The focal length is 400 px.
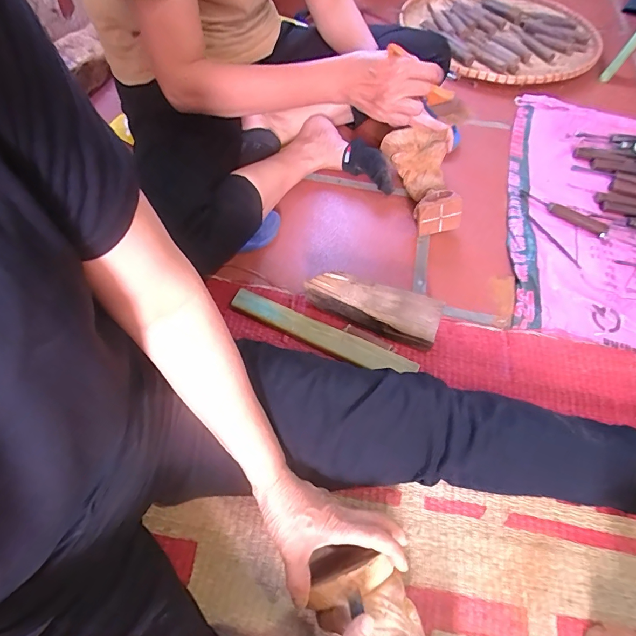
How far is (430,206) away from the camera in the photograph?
647 millimetres

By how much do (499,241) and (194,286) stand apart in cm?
56.0

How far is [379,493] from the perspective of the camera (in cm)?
49.7

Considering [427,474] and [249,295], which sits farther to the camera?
[249,295]

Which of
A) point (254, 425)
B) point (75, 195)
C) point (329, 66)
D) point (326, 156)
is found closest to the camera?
point (75, 195)

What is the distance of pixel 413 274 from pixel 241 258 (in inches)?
11.23

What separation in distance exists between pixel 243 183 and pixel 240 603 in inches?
21.59

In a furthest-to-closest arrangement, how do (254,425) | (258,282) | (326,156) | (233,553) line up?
(326,156), (258,282), (233,553), (254,425)

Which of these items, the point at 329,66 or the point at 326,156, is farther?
the point at 326,156

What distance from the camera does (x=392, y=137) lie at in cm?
71.3

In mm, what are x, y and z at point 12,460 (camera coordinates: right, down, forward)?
(-166, 77, 217)

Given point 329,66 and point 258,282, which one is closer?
point 329,66

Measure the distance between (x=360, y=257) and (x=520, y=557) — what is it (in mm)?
466

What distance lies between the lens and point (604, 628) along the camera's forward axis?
1.389ft

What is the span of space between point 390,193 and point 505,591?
0.600 meters

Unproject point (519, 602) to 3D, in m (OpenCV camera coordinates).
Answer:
(0.221, 0.312, 0.440)

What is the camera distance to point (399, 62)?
49.5cm

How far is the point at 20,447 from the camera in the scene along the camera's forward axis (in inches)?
8.64

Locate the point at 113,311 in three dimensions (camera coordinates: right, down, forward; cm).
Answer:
(-16.3, -0.5, 32.1)

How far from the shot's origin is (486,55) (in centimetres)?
98.5

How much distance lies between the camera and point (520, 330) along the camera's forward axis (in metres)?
0.607

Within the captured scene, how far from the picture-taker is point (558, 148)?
2.738 feet

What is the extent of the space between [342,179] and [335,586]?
0.639 metres
